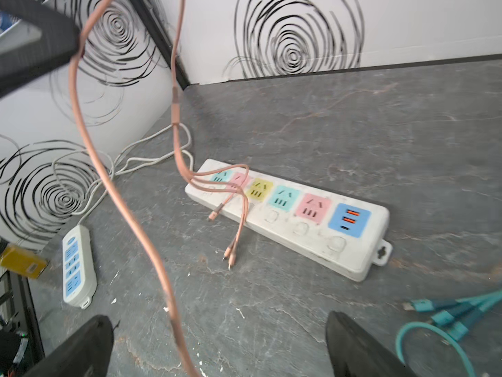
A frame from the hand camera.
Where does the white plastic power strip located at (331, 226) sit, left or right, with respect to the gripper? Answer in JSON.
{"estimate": "right"}
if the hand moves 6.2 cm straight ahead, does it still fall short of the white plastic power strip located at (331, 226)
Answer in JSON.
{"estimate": true}
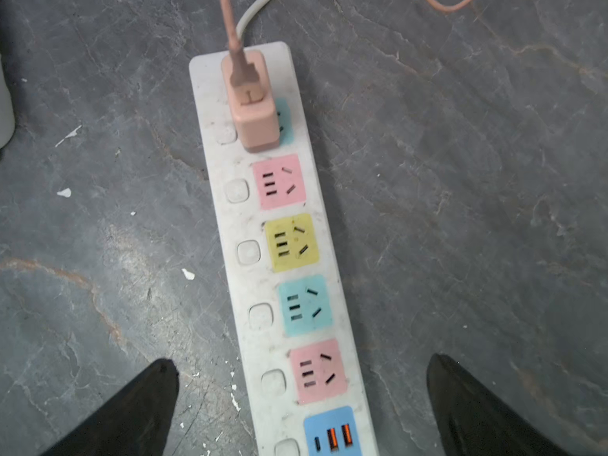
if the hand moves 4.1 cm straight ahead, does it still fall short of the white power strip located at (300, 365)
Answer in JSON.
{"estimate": true}
